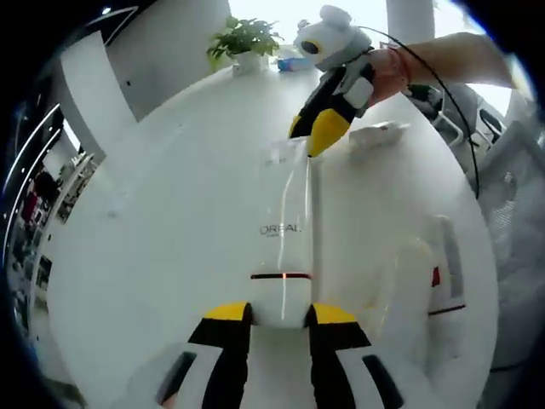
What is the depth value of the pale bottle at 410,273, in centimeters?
12.0 cm.

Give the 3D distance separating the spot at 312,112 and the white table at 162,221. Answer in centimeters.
22.9 cm.

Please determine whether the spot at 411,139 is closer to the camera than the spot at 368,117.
Yes.

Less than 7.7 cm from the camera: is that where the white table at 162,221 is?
No.

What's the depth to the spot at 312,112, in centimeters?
18.6 cm.

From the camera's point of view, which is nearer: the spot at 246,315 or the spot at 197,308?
The spot at 246,315.

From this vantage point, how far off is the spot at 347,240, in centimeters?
14.7 cm.

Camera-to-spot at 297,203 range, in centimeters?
13.8 cm.

